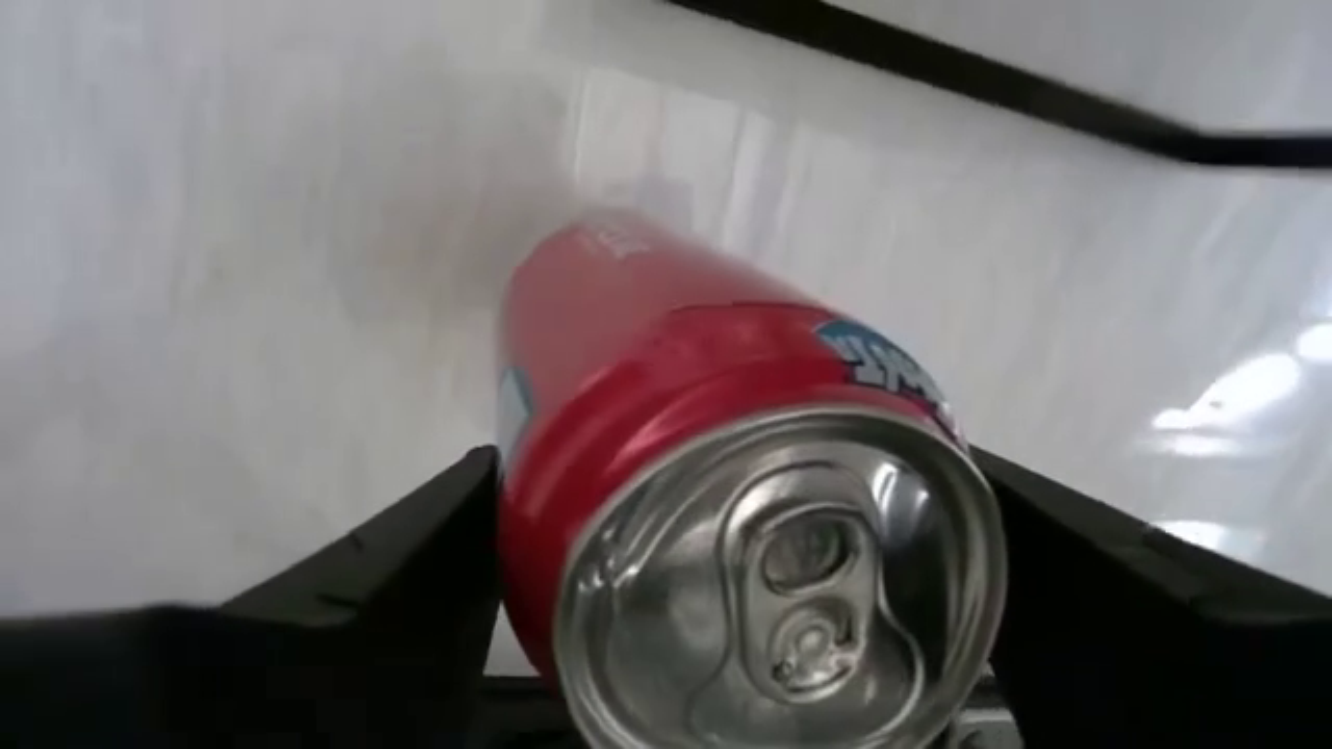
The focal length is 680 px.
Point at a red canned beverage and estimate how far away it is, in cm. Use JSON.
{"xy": [752, 533], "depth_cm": 6.8}
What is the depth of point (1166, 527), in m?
0.251
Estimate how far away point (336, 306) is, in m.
0.161
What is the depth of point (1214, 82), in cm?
19.3
